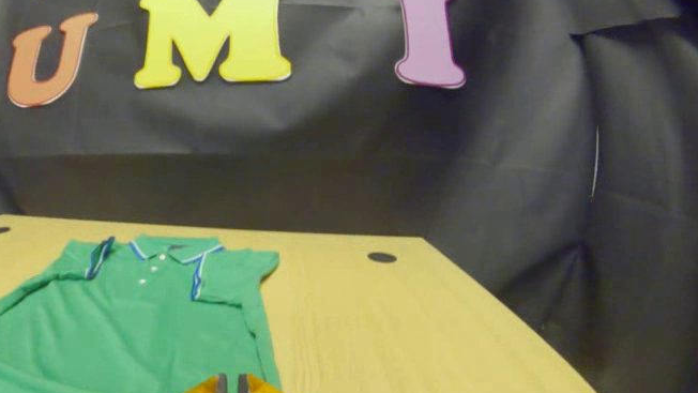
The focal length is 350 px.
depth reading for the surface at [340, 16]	25.9 inches.
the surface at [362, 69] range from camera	26.1 inches.
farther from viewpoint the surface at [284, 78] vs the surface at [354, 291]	The surface at [284, 78].
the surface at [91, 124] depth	24.1 inches.
